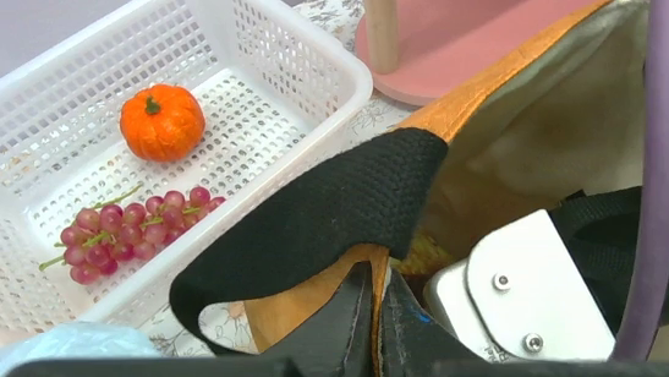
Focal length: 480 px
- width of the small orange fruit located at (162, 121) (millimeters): 78
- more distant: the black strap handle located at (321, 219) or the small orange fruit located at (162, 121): small orange fruit
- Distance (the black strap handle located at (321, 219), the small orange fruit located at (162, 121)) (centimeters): 38.9
